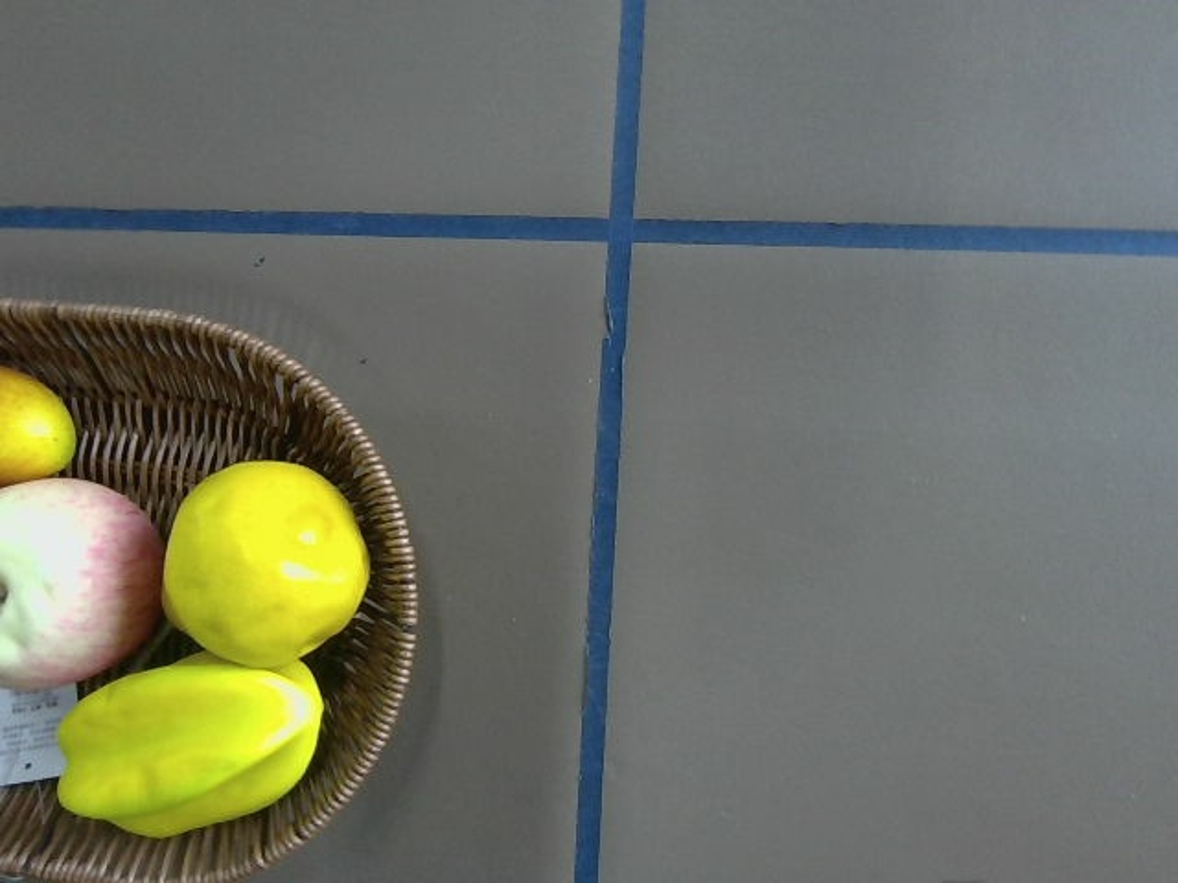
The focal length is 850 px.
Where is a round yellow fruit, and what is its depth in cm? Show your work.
Pixel: (267, 552)
Opposite edges: (234, 661), (299, 466)
Size in pixels = sqrt((299 - 234)^2 + (661 - 466)^2) = 206 px
True size: about 7.4 cm
Depth = focal length * true size / size in pixels = 850 * 7.4 / 206 = 30.5 cm
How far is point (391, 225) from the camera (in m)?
0.368
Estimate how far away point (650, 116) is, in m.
0.356
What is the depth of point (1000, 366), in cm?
34.2
